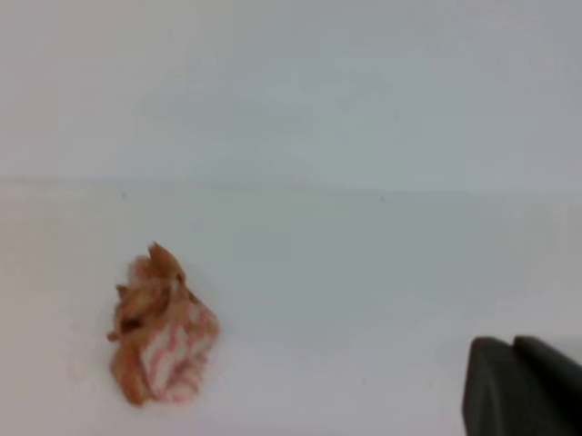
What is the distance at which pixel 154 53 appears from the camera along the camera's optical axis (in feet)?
1.792

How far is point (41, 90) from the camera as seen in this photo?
555mm

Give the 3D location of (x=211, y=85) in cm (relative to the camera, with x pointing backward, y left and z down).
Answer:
(-56.9, 7.1, -15.2)

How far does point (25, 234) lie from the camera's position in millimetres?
502

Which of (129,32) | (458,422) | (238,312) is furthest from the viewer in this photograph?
(129,32)

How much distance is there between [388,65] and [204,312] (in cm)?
32.8

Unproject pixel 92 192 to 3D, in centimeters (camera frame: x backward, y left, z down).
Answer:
(-58.3, 19.8, -4.4)

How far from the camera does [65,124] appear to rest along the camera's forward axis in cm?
57.6

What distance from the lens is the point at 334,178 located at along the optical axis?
0.631 meters

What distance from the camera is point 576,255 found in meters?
0.538

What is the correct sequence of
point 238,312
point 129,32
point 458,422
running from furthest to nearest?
point 129,32 > point 238,312 > point 458,422

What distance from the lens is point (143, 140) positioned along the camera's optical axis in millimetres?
593

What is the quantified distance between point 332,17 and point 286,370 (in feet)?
1.139

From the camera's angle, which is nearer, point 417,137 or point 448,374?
point 448,374

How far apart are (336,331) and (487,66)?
0.338 m

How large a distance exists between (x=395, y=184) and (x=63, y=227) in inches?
14.11

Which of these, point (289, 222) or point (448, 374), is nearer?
point (448, 374)

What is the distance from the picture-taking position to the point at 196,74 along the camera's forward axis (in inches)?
22.11

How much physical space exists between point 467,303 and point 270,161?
26.9cm

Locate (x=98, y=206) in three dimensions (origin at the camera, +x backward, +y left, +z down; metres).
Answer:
(-0.558, 0.183, -0.028)

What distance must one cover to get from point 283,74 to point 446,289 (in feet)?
0.885

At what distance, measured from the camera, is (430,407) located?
1.175ft

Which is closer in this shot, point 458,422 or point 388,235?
point 458,422
